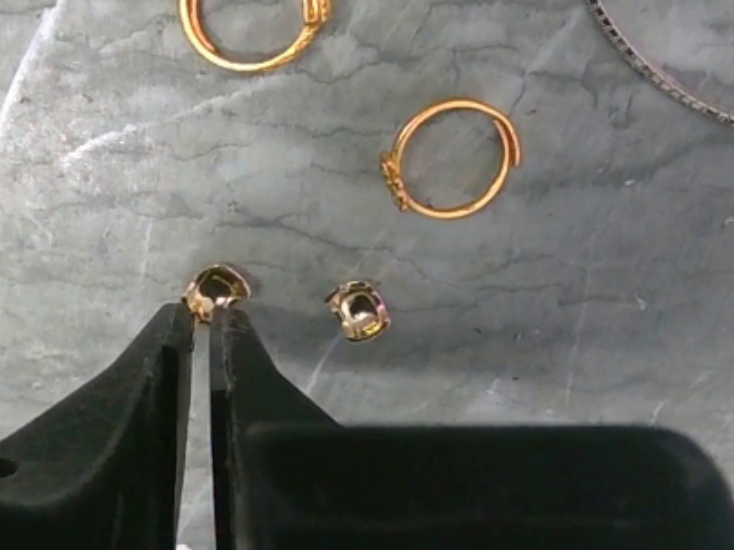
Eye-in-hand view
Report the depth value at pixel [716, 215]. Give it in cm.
15.1
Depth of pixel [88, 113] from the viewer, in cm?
13.2
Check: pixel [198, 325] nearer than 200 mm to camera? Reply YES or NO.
YES
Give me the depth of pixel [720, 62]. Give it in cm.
13.8
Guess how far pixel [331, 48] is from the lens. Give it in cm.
13.1
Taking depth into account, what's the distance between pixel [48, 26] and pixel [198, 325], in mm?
64
